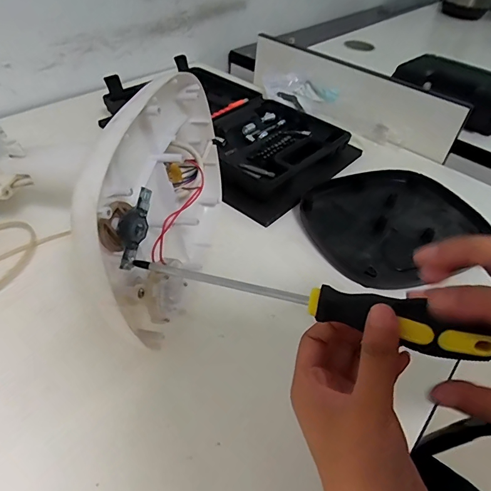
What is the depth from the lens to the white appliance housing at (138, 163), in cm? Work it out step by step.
Edges: (193, 75), (110, 326)
Physical span across the line of sight ≈ 22.7 cm
Span in the image = √((193 - 110)² + (326 - 75)²) = 264 px
Focal length ≈ 390 px
Distance = focal length · physical span / span in the image = 390 · 22.7 / 264 = 33.5 cm
